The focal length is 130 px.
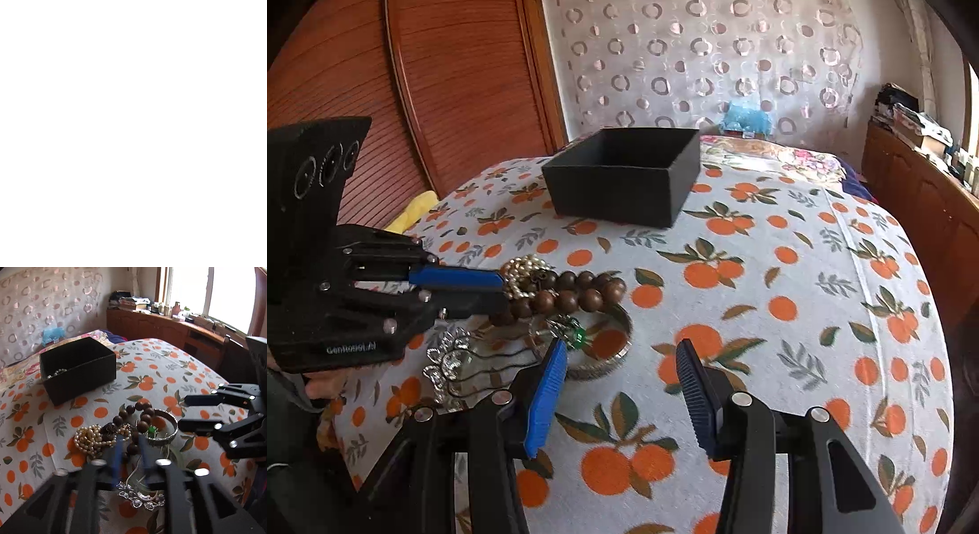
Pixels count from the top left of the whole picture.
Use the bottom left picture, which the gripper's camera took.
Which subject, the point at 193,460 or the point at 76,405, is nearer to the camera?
the point at 193,460

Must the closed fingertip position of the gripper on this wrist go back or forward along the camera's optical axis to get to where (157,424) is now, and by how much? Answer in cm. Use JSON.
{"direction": "forward", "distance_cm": 5.3}

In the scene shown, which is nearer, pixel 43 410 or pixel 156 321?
pixel 43 410

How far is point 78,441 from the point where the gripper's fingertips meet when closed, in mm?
70

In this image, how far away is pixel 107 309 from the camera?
1.753m

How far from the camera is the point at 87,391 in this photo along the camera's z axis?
216mm

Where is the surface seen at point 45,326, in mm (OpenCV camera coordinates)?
(-1289, -1121, 1301)

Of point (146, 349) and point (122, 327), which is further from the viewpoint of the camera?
point (122, 327)

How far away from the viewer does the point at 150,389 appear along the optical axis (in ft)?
0.762

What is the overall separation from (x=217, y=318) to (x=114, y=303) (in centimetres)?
156.4

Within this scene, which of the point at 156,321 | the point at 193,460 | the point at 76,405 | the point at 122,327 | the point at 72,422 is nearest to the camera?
the point at 193,460

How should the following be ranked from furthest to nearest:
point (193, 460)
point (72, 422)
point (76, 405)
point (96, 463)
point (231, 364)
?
point (231, 364) > point (76, 405) > point (72, 422) > point (193, 460) > point (96, 463)

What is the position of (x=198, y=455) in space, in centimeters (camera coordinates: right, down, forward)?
(9.2, 7.6, 15.0)

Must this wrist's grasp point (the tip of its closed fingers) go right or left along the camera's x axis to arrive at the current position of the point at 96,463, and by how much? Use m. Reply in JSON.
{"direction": "left", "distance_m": 0.021}

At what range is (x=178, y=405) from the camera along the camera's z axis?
21.1 centimetres

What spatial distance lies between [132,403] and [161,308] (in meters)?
1.802

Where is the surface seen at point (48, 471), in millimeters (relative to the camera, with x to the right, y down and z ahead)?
(-108, 89, 114)

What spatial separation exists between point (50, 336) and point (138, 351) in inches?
71.68

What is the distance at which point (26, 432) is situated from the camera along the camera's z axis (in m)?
0.144

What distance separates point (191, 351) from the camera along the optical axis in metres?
1.348

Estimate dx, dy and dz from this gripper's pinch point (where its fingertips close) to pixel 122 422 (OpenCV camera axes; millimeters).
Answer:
(-12, -11, 43)

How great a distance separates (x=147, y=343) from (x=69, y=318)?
183.8 cm

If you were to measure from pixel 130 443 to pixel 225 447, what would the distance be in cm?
10.6

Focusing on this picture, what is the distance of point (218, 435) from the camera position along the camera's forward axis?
10.3 centimetres

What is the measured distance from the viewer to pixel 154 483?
6.2cm

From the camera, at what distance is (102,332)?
1.256 m

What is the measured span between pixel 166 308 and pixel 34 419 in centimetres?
178.6
